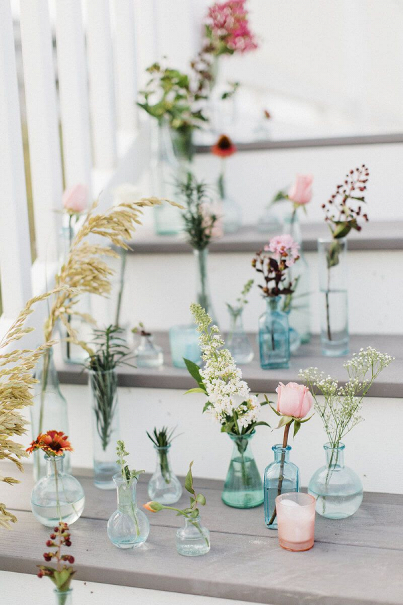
(1) What's the distance from my viewpoint to the glass vase at (48, 409) (m)?
Solution: 1.40 m
(2) How big is the tiny glass bud vase at (104, 426) along its longest side (m)?
Solution: 0.15 m
(3) For my lab report, what is the width of the round bulbous vase at (336, 486) (m)?
Solution: 0.06 m
